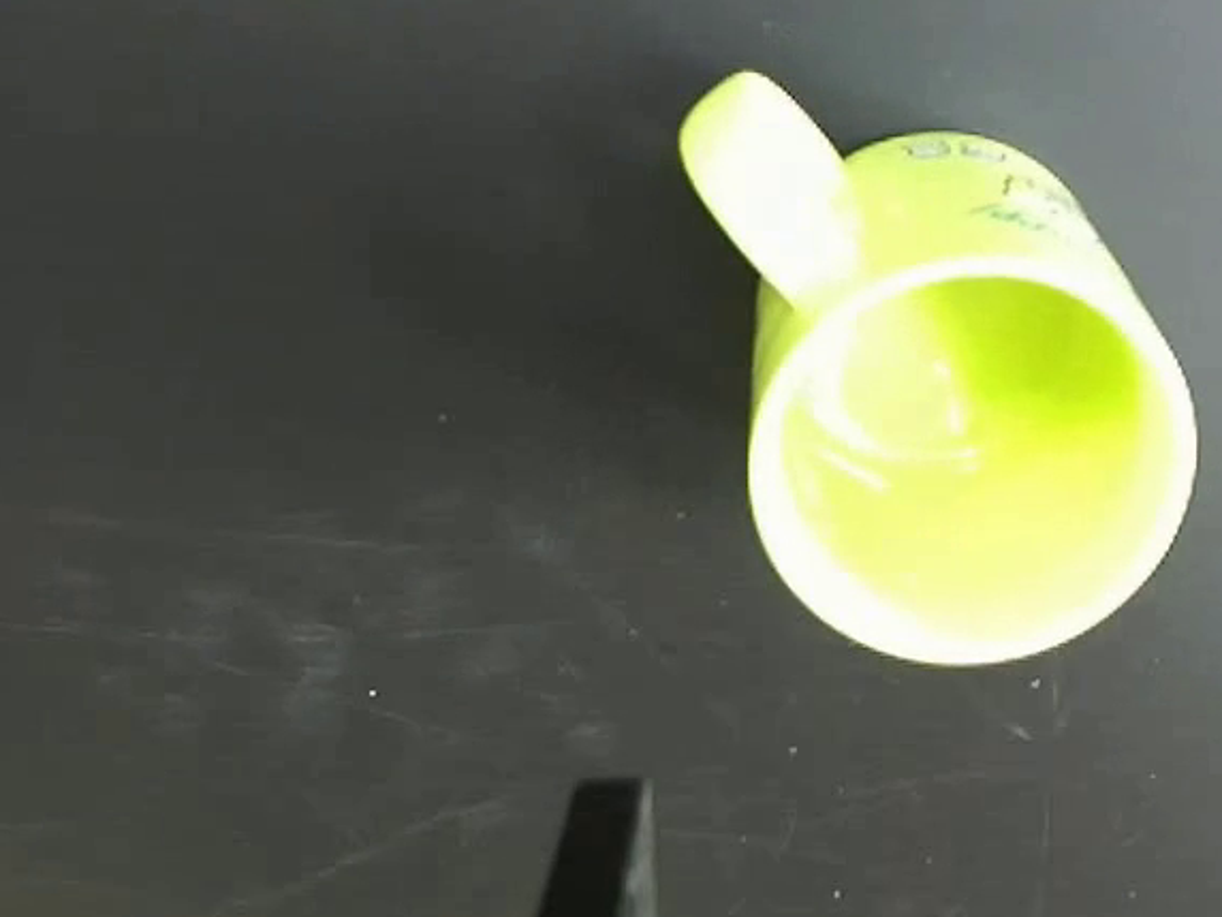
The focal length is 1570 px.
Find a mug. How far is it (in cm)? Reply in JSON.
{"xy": [975, 420], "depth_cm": 38.4}
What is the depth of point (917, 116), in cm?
35.6
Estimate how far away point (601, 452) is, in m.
0.403
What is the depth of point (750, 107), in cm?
29.7
